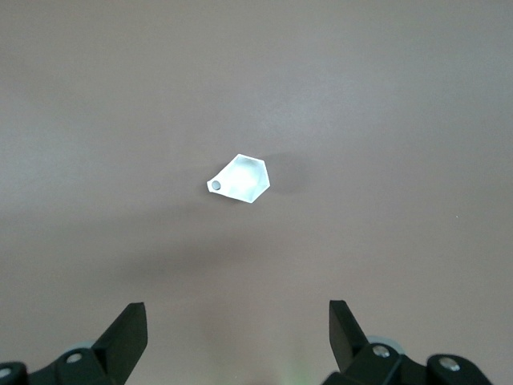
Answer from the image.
Q: How far am I from the cup near (240, 180), measured at the fingertips? A rough figure will do. Spell it out.
A: Forty-three centimetres.
